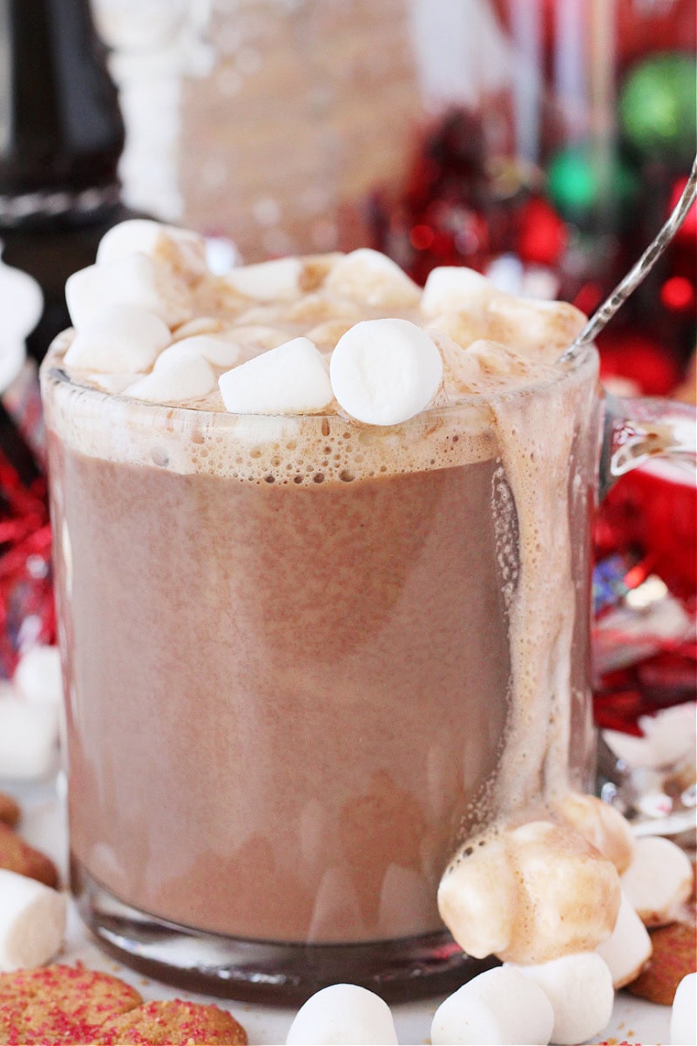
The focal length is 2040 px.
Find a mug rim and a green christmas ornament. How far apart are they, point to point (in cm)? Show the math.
Mug rim: pixel (219, 417), depth: about 30.7 cm
Green christmas ornament: pixel (588, 184), depth: about 73.1 cm
Difference in the image plane: about 14.9 cm
Depth difference = 73.1 - 30.7 = 42.4 cm
Total distance = sqrt(difference in the image plane^2 + depth difference^2) = sqrt(14.9^2 + 42.4^2) = 44.9 cm
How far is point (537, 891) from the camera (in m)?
0.315
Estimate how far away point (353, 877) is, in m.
0.322
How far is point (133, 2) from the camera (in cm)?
59.6
